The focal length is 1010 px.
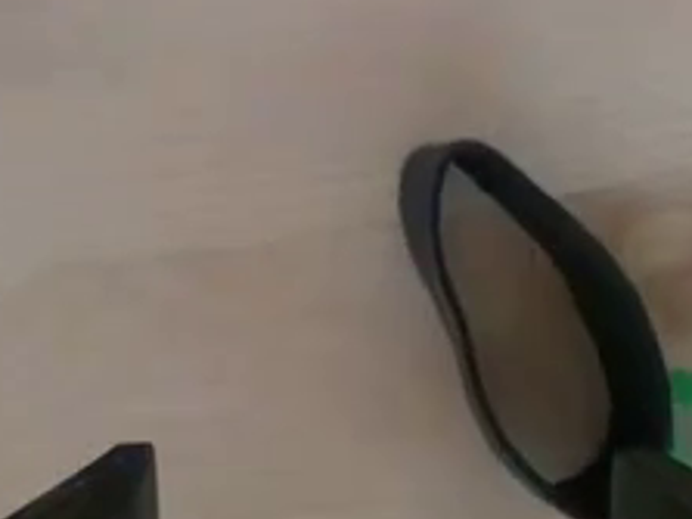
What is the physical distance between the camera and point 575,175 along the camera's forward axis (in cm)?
15.2

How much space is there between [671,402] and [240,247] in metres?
0.070

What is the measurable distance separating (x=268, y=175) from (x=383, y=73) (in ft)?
0.074

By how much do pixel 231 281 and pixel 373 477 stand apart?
0.039 metres

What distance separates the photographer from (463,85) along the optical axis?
15.0 cm

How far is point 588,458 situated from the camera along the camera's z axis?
0.160 meters

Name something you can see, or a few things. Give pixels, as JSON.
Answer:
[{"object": "dark band", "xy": [532, 321]}]

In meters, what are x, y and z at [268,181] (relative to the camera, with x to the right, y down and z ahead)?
(-0.012, -0.011, 0.151)

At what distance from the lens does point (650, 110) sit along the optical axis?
151 mm

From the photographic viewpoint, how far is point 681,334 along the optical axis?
0.514 feet

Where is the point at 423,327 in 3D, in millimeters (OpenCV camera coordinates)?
(12, 11, 156)

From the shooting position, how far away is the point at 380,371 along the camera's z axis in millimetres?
157

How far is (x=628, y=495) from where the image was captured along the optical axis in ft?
0.333

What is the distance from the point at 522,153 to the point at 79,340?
73 mm

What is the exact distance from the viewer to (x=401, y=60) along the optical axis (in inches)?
5.87
